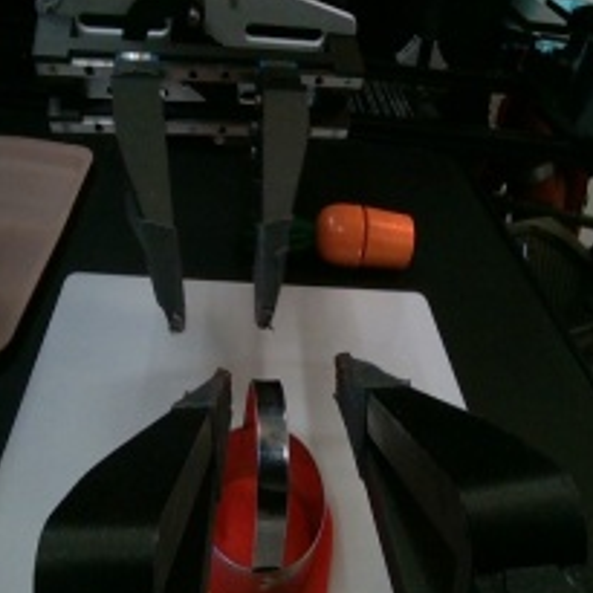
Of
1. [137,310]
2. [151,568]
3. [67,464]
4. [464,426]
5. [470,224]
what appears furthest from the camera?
[470,224]

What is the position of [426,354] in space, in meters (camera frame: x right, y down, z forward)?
(0.093, 0.031, 0.327)

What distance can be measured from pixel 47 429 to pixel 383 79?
1.764ft

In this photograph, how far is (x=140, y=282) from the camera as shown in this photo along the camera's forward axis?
33.9 cm

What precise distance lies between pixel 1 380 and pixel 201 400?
0.723 ft

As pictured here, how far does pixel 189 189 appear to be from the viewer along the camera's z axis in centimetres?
44.1

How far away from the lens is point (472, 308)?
370 mm

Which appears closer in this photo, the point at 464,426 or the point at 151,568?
the point at 151,568

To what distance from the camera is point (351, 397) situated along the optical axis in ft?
0.426

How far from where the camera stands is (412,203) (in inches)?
18.07

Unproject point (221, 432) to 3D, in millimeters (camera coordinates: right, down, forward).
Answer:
(-21, 29, 126)

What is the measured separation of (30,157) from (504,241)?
449mm

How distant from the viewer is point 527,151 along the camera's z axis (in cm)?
52.9

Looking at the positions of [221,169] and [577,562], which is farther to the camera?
[221,169]

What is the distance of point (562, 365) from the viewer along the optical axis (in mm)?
340

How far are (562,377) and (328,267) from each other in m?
0.183

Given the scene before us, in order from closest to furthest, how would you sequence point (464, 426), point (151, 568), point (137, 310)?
1. point (151, 568)
2. point (464, 426)
3. point (137, 310)

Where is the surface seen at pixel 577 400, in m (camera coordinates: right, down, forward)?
(0.196, 0.055, 0.321)

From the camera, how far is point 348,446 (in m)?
0.271

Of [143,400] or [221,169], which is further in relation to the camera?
[221,169]

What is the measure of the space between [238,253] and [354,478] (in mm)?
182

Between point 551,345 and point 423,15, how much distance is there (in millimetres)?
418

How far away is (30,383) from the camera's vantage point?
0.886ft
